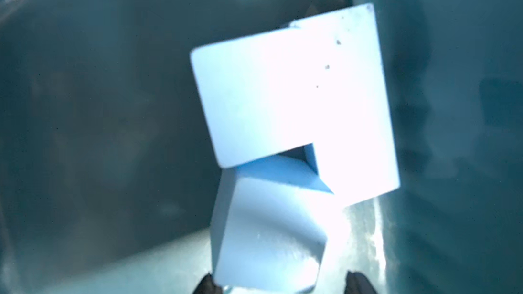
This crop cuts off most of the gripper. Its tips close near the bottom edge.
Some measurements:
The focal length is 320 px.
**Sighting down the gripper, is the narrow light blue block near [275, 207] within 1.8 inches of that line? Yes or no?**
yes

